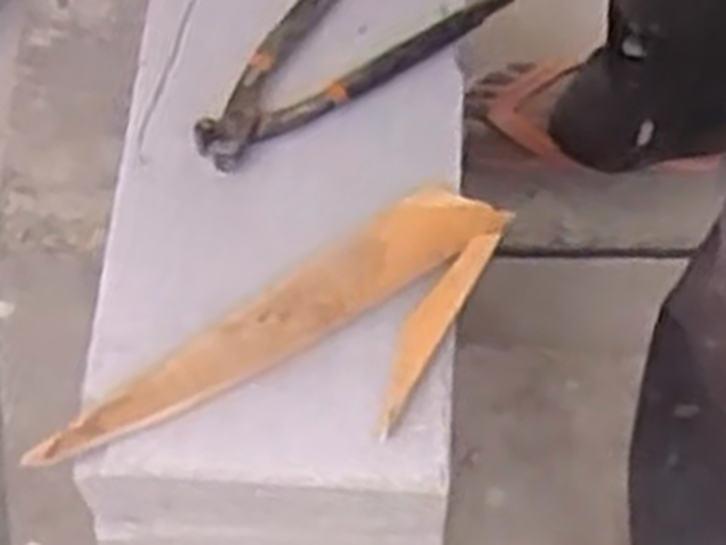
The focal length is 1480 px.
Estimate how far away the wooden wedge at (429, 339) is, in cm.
79.7
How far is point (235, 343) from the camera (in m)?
0.800
